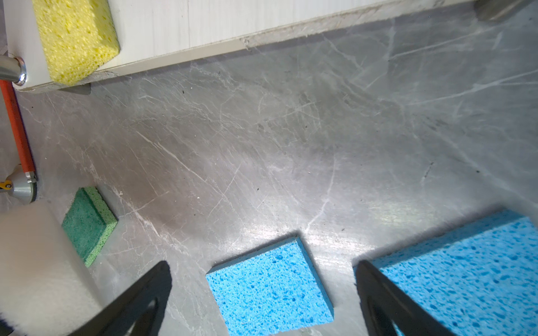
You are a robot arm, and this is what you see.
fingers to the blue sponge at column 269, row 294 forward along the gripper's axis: 57 millimeters
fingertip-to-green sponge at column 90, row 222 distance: 315 millimeters
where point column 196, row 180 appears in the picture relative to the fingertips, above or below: Above
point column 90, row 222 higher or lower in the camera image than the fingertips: Higher
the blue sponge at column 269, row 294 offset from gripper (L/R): Right 6 millimeters
